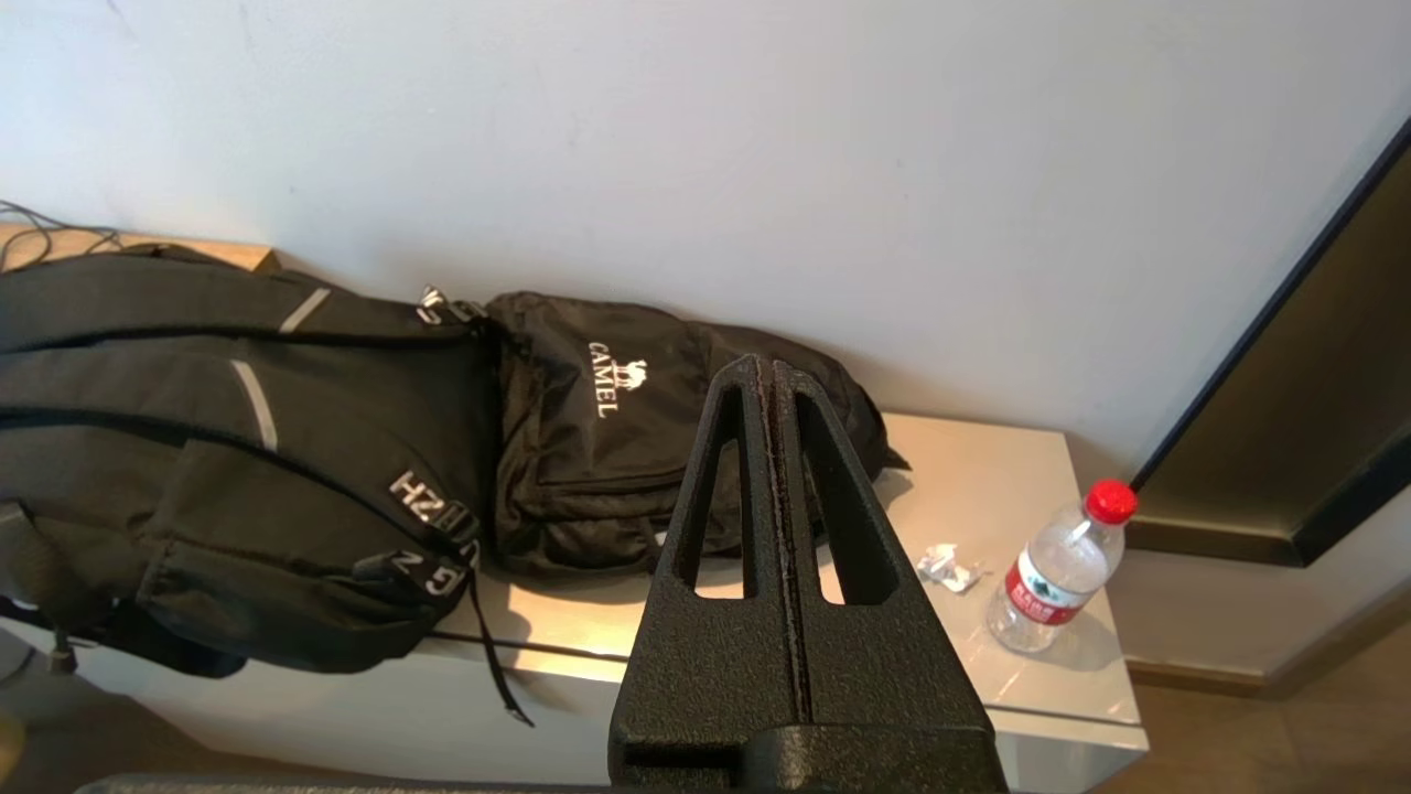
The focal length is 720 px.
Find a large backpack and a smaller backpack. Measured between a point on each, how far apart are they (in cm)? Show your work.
Large backpack: at (251, 411), depth ≈ 49.2 cm
Smaller backpack: at (610, 365), depth ≈ 67.7 cm
Difference across the image ≈ 22.8 cm
Depth difference = 67.7 - 49.2 = 18.5 cm
Distance = sqrt(difference across the image^2 + depth difference^2) = sqrt(22.8^2 + 18.5^2) = 29.4 cm
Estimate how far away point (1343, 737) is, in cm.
118.8
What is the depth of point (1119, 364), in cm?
74.6
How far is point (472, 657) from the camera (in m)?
0.627
